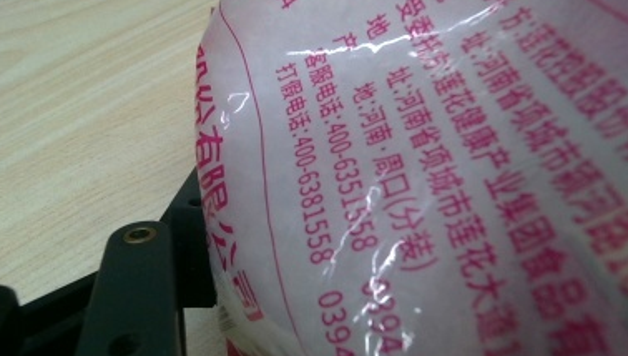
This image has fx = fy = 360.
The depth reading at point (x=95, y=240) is 10.4 centimetres.
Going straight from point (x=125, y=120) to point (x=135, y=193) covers 3.0 centimetres.
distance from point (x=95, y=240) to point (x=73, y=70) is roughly 7.3 centimetres
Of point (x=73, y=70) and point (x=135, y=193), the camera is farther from point (x=73, y=70).
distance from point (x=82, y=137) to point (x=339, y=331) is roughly 11.2 centimetres
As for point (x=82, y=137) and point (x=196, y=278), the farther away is point (x=82, y=137).
